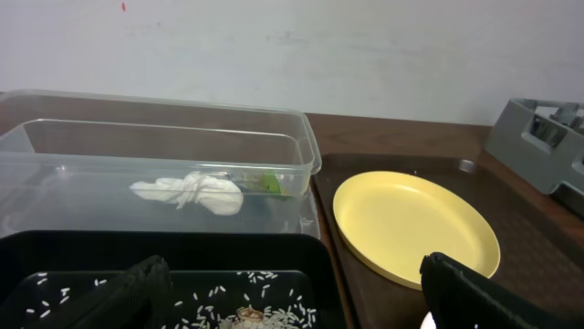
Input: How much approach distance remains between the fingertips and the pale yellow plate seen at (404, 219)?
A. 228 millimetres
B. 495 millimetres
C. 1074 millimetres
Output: A
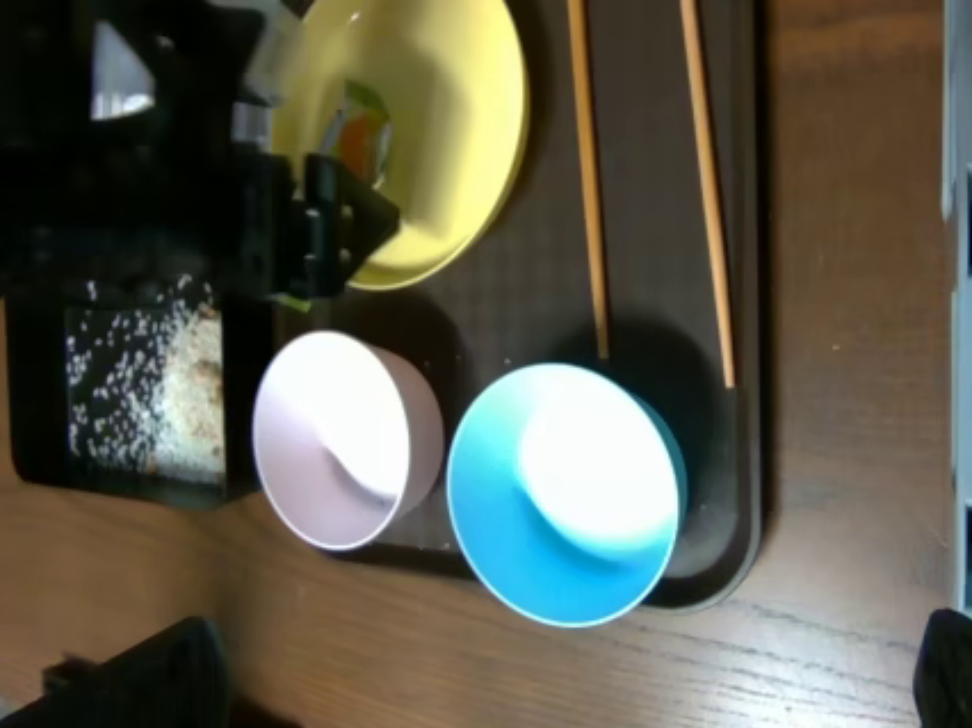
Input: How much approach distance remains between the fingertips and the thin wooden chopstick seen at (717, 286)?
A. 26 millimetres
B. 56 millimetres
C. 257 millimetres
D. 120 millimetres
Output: C
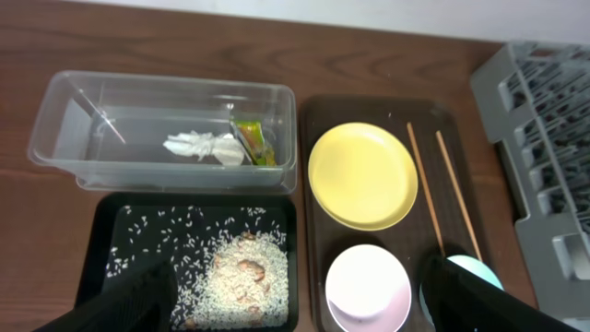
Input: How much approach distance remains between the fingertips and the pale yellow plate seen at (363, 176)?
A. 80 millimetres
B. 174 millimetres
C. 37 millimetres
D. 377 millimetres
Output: D
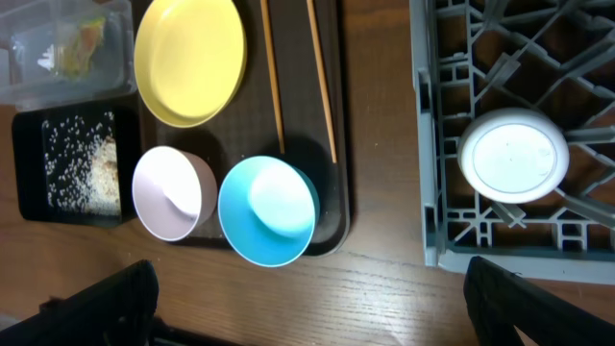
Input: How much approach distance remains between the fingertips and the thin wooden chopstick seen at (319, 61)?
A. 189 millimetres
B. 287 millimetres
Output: B
